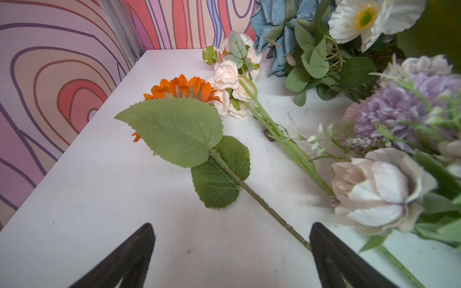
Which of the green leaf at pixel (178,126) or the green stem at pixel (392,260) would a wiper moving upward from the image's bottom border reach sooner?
the green stem
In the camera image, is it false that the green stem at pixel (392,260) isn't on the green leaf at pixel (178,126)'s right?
yes
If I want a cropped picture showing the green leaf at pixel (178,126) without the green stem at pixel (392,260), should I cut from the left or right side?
right
